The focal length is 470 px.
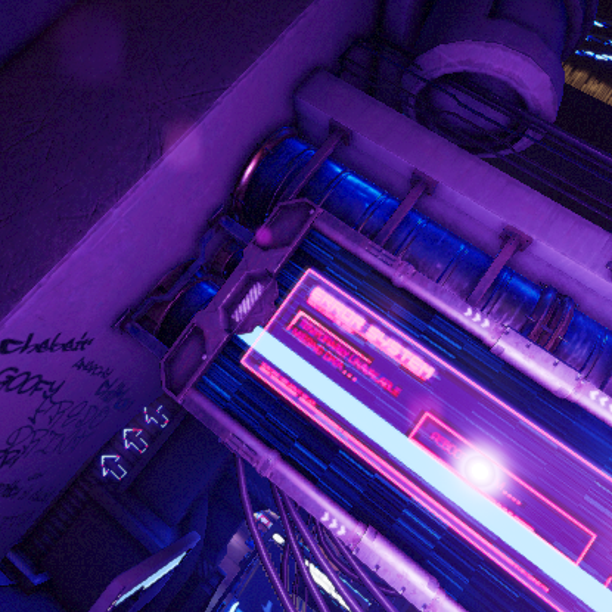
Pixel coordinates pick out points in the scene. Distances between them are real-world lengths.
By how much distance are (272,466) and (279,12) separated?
5921mm

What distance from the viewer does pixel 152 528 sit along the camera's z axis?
20.7 m

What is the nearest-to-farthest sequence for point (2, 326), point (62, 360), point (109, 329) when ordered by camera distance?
point (2, 326)
point (62, 360)
point (109, 329)

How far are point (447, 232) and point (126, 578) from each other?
824 centimetres

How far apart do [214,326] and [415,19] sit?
686cm

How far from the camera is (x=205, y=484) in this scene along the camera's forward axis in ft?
71.9

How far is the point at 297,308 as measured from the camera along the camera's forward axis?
20.0 feet

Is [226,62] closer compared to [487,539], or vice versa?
[487,539]

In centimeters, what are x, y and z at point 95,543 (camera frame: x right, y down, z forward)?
(-899, 1006, 2061)

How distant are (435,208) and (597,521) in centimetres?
462

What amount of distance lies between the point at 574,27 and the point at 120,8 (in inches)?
289

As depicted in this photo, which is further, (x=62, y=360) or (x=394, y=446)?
(x=62, y=360)

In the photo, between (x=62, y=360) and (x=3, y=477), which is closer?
(x=62, y=360)

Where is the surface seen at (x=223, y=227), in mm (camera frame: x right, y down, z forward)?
(-1321, -1266, 7507)

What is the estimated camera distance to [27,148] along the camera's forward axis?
5.80 m

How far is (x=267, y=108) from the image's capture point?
692 centimetres

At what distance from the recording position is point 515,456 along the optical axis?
17.9 ft

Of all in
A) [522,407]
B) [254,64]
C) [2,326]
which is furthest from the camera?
[254,64]

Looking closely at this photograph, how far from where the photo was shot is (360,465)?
5.70 metres

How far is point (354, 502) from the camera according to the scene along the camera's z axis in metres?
5.64

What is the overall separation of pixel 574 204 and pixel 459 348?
83.5 metres

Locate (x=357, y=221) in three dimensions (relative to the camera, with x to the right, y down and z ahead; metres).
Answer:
(0.76, -1.25, 6.90)

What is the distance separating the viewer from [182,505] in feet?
69.9
